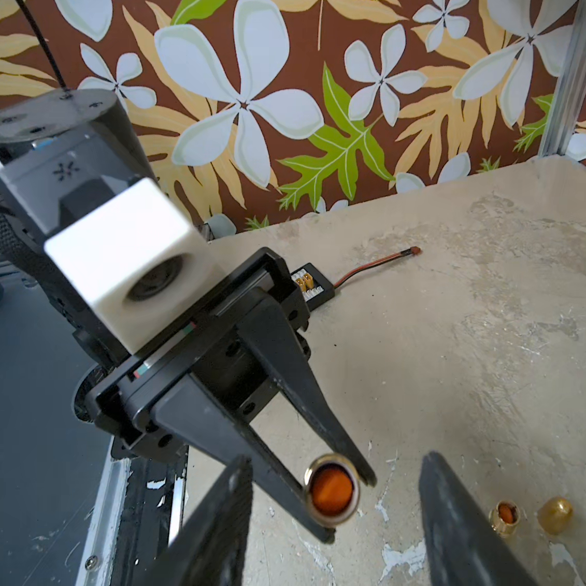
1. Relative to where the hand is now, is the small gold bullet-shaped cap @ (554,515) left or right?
right
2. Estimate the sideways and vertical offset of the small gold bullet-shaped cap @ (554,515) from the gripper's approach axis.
right by 17.3 cm, then down by 19.3 cm
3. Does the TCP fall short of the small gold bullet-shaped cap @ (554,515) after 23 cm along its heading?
no
